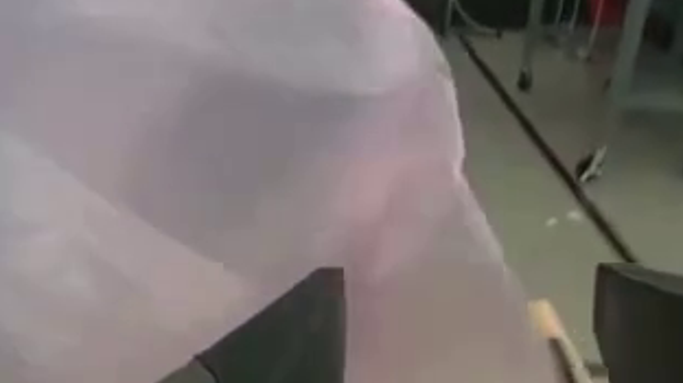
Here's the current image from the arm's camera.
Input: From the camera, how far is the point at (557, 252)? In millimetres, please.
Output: about 2655 mm
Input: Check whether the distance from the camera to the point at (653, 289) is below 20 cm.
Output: yes
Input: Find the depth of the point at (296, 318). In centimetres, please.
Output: about 8.8 cm
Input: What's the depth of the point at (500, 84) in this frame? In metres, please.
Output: about 4.208 m
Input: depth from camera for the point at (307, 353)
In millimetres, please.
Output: about 84 mm
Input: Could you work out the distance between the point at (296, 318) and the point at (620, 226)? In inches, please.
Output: about 120.3 in
